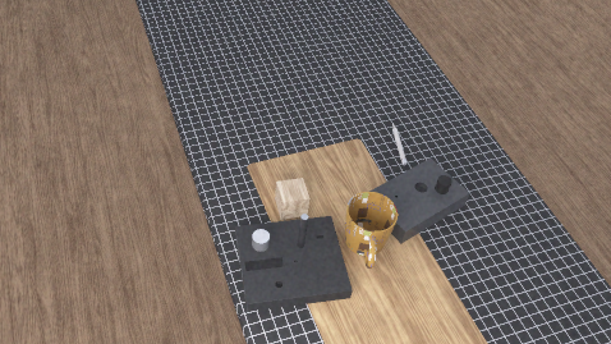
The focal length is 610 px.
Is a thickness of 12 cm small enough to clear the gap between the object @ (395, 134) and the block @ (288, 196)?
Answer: yes
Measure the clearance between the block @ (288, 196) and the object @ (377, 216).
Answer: 6 cm
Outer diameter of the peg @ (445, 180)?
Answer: 2 cm
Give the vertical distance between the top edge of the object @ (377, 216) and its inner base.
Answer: 6 cm
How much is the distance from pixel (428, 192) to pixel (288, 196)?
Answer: 22 cm
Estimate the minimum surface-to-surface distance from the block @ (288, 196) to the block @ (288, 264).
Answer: 2 cm
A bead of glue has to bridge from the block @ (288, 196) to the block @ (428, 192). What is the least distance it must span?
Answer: 9 cm
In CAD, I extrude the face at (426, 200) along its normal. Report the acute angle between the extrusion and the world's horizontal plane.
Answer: 90°
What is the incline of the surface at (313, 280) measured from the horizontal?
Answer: 0°
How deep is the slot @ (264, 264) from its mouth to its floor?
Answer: 1 cm
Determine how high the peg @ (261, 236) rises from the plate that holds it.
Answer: 2 cm
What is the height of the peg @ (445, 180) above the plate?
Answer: 2 cm
